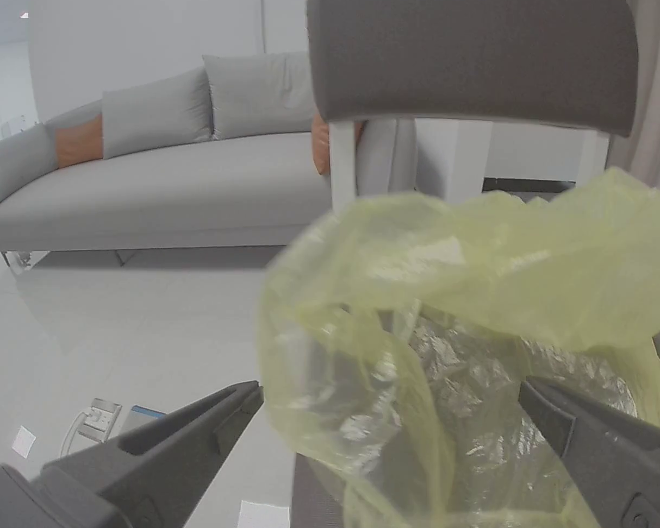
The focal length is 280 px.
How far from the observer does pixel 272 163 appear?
0.836 m

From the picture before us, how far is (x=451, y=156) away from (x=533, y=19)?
0.671 m

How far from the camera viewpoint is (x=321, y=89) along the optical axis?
0.818 ft

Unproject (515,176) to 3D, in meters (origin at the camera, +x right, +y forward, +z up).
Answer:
(1.096, 1.400, 0.524)

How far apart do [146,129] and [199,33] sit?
0.594 metres

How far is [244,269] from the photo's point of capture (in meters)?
1.105

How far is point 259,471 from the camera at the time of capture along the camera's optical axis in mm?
517

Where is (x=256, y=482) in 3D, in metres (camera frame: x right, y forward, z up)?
(-0.167, 0.499, -0.443)

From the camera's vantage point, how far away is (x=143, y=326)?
886 mm

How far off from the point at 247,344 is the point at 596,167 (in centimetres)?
88.3

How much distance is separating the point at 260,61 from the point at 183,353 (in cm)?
115.5

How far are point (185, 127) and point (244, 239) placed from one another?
725 mm

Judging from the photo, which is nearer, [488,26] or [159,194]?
[488,26]

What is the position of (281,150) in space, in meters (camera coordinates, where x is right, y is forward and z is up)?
(-0.174, 0.932, 0.386)

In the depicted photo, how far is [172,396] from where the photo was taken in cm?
67.5

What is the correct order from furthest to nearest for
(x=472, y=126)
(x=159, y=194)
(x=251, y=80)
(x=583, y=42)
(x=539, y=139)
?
(x=539, y=139), (x=251, y=80), (x=159, y=194), (x=472, y=126), (x=583, y=42)

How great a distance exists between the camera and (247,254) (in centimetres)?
118.9

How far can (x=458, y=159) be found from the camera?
2.570 ft

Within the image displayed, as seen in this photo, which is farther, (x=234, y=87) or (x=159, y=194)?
(x=234, y=87)

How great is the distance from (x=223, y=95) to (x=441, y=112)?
1218 millimetres

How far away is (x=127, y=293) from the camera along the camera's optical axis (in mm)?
1035

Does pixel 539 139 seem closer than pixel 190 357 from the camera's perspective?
No

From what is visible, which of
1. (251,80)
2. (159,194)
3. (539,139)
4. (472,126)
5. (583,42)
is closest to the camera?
(583,42)
